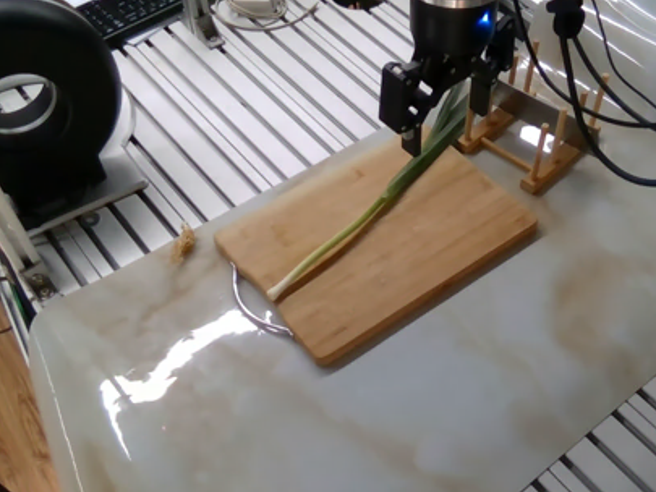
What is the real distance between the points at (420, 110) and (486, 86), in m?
0.091
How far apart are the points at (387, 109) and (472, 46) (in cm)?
9.6
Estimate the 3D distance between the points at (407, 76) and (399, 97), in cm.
2.0
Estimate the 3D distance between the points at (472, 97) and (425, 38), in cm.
13.6
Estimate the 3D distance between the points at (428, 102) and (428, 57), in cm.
4.2
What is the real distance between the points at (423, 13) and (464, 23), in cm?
3.5
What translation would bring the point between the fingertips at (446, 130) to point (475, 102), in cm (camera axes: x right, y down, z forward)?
3.0, -3.0, 1.1
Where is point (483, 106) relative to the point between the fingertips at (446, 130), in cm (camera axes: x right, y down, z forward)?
3.7, -2.5, 0.3
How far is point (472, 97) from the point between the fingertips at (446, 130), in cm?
4.5
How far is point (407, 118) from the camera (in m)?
0.680
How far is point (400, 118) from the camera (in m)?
0.664
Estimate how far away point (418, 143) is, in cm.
70.8
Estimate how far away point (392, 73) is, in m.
0.638
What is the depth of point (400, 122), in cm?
66.7
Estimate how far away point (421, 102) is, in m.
0.673
